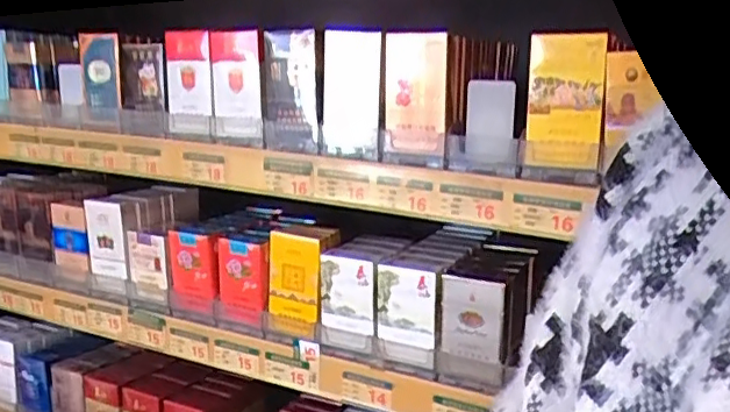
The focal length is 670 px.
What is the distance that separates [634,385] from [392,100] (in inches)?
14.65

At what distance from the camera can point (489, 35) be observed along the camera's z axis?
2.073 feet

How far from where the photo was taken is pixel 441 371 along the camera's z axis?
58.2 cm

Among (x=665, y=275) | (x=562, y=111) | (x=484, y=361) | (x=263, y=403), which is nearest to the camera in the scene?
(x=665, y=275)

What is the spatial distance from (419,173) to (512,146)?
0.260 ft

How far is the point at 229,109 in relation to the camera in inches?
25.25

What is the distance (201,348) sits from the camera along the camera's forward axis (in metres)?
0.700

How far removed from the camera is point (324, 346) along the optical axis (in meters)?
0.631

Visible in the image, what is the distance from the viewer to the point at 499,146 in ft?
1.759

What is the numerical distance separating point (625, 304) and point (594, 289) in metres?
0.016

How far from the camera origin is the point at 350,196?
0.589m

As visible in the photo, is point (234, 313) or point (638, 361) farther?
point (234, 313)

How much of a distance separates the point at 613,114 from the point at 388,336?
268 mm

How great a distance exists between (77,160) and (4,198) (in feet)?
0.530

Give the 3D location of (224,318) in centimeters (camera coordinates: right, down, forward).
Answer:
(-14.4, 11.5, 68.8)

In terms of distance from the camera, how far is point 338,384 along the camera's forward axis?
629 mm

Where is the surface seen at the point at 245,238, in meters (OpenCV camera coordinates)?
(-0.121, 0.032, 0.676)

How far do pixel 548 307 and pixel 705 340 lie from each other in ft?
0.278

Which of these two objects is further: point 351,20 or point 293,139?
point 293,139

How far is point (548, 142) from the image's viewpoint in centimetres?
51.4

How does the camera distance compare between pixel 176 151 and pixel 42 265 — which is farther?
pixel 42 265

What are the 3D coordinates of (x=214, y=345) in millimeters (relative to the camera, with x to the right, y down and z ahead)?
(-156, 144, 692)

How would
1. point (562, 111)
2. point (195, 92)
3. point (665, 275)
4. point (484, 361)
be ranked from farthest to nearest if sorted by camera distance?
point (195, 92) → point (484, 361) → point (562, 111) → point (665, 275)
